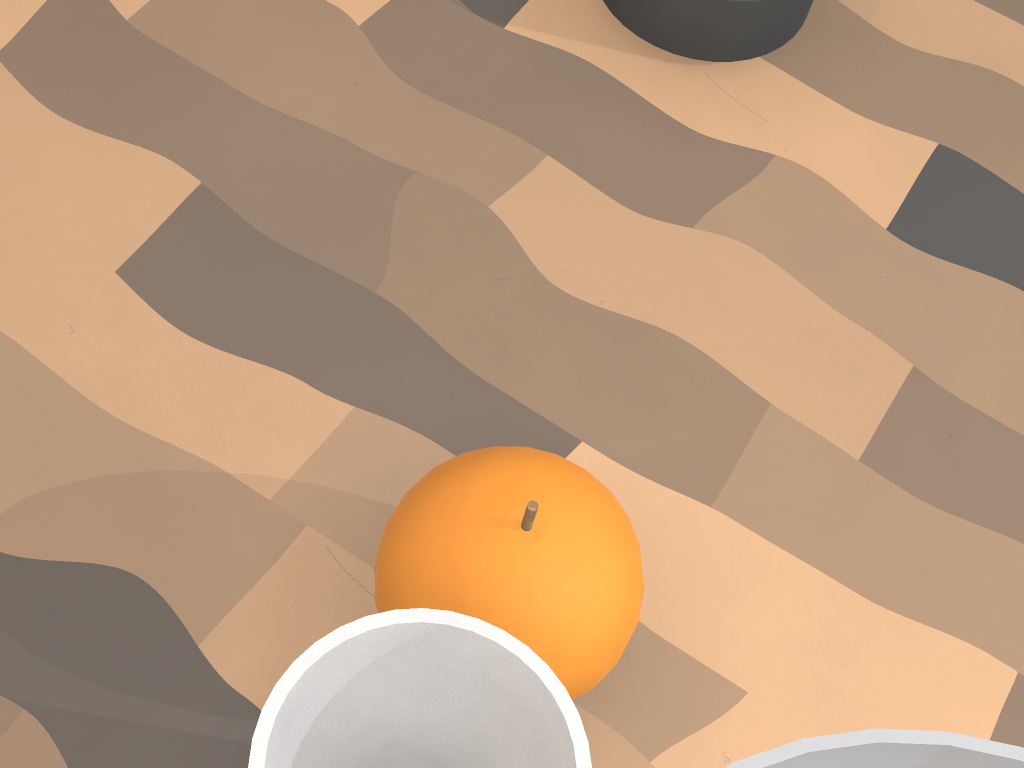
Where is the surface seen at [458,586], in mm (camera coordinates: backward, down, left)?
(-340, 44, 12)

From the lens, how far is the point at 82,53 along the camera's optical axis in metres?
0.472

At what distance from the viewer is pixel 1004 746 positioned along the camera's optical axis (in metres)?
0.329

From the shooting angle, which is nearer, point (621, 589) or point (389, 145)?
point (621, 589)

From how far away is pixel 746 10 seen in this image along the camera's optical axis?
1.576 ft

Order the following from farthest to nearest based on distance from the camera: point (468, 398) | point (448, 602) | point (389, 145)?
point (389, 145)
point (468, 398)
point (448, 602)

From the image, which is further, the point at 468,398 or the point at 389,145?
the point at 389,145

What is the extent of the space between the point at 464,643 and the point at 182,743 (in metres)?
0.093

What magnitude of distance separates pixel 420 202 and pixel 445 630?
18.1cm

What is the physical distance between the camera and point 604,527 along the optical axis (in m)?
0.352

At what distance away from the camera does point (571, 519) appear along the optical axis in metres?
0.348

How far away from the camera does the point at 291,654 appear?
0.384m

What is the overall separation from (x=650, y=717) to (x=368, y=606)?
7.6cm

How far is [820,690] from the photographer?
1.303ft

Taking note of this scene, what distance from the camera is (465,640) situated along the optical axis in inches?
12.35

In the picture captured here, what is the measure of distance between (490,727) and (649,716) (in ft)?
0.221

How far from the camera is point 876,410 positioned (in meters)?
0.443

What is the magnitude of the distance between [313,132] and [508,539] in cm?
17.7

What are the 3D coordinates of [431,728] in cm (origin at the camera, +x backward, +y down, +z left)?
(-34.6, 7.6, 1.8)

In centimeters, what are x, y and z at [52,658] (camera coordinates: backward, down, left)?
(-37.5, 6.6, 11.1)

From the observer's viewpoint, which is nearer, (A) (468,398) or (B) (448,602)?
(B) (448,602)

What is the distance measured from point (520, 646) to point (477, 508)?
45 millimetres

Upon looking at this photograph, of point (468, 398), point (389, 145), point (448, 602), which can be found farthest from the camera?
point (389, 145)
